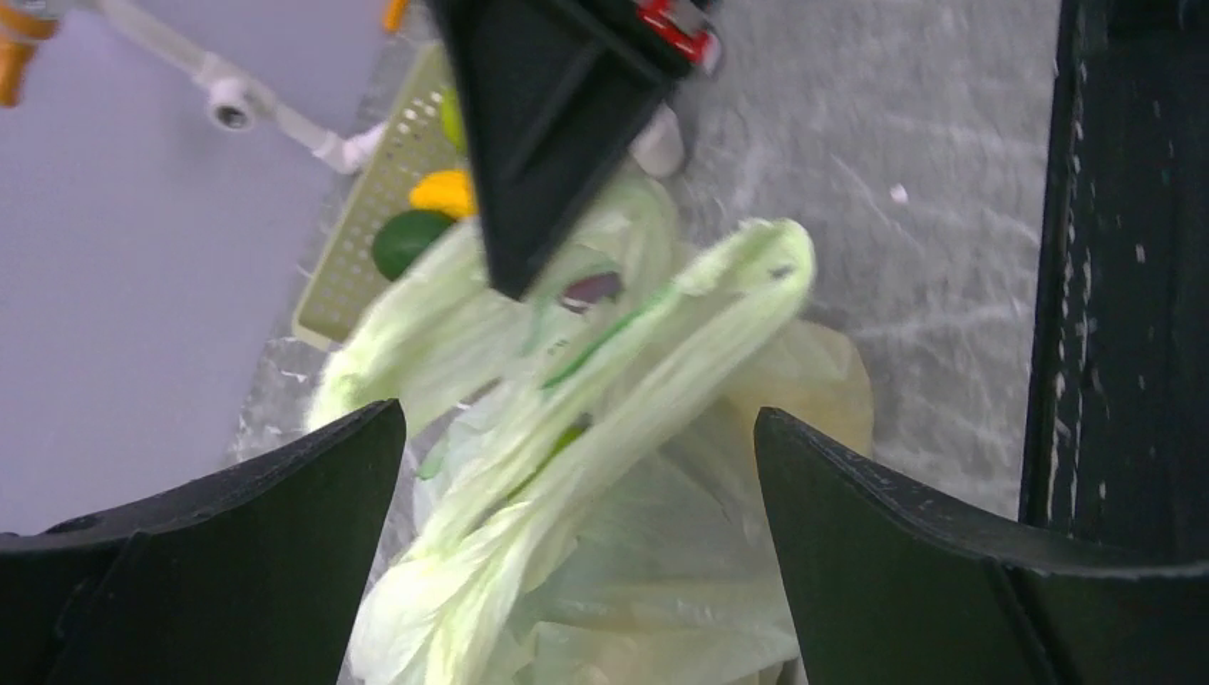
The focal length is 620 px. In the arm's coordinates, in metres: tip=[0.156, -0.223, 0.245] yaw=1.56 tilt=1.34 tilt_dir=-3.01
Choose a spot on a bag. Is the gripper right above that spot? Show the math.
Bag: pixel (628, 543)
Where the gripper would land: (654, 456)
Error right in the picture ≈ -0.055 m
Error up in the picture ≈ -0.014 m
Picture right, in the arm's axes = (cos(yaw), sin(yaw)) = (cos(1.56), sin(1.56)) = (0.011, 1.000)
Picture up, in the arm's axes = (-sin(yaw), cos(yaw)) = (-1.000, 0.011)
Move = error right · picture right + error up · picture up = -0.055 · (0.011, 1.000) + (-0.014) · (-1.000, 0.011) = (0.013, -0.055) m
New position = tip + move = (0.156, -0.223) + (0.013, -0.055) = (0.169, -0.278) m
Distance to move = √(0.013² + (-0.055)²) = 0.057 m
Lined up (within 0.02 m)? 0.057 ≥ 0.02, so no
